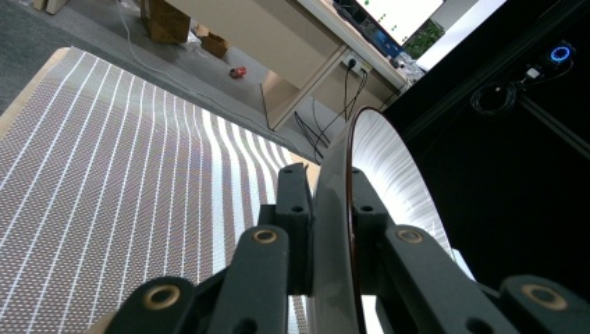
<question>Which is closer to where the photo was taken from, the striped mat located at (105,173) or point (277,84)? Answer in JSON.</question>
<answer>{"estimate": "striped mat located at (105,173)"}</answer>
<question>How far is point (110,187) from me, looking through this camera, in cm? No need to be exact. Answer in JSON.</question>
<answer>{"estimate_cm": 22}</answer>
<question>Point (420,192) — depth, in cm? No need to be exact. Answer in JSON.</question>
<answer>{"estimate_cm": 20}</answer>
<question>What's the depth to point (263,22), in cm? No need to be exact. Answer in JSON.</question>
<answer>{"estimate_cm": 144}</answer>
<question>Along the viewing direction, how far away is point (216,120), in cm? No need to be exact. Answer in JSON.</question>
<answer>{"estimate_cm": 41}</answer>
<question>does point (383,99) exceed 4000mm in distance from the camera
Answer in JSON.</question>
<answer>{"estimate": false}</answer>
